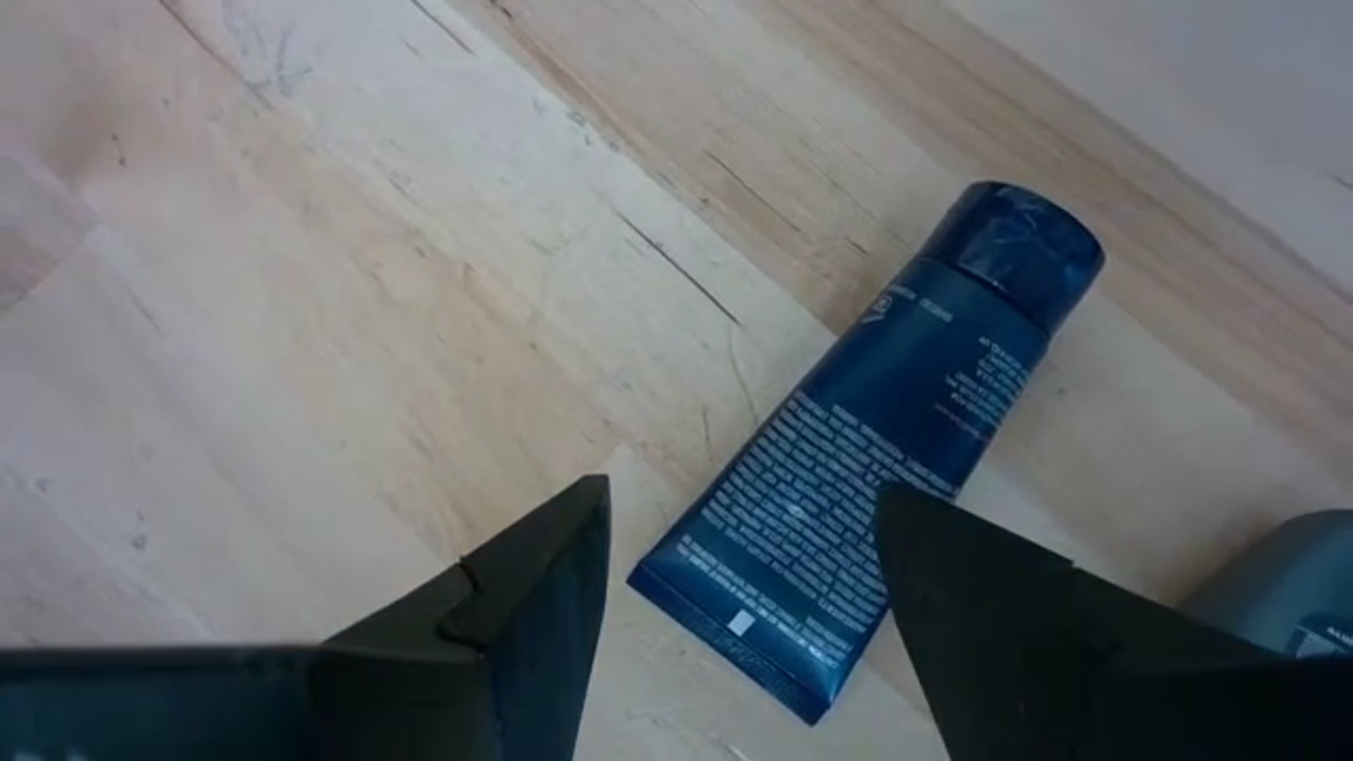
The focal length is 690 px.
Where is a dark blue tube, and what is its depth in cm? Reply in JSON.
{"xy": [878, 466], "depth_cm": 13.2}
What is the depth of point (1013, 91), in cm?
16.9
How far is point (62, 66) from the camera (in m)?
0.19
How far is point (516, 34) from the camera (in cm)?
18.1
